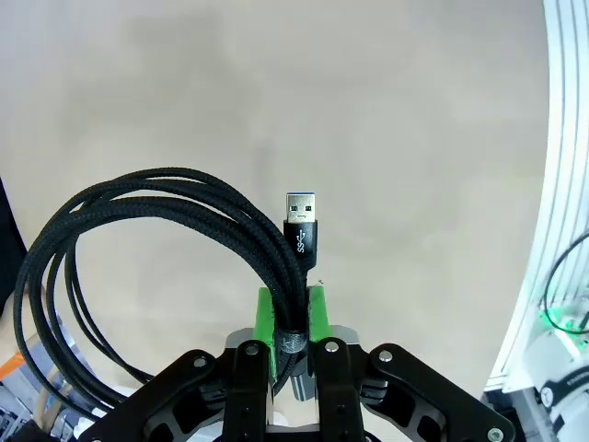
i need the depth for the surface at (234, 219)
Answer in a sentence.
The photo places the surface at (234, 219) at a depth of 13.0 centimetres.

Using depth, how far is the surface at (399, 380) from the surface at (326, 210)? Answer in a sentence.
Taking depth into account, the surface at (399, 380) and the surface at (326, 210) are 19.7 centimetres apart.

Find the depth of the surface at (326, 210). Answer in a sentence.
The camera is separated from the surface at (326, 210) by 27.8 centimetres.

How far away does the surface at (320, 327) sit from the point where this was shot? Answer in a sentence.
From the viewpoint of this photo, the surface at (320, 327) is 11.8 centimetres away.

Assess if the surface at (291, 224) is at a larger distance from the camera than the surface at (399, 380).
yes

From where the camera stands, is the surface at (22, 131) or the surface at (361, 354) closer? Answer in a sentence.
Measured from the camera, the closer of the surface at (22, 131) and the surface at (361, 354) is the surface at (361, 354).

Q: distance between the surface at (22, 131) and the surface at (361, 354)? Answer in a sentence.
As the crow flies, the surface at (22, 131) to the surface at (361, 354) is 39.1 centimetres.

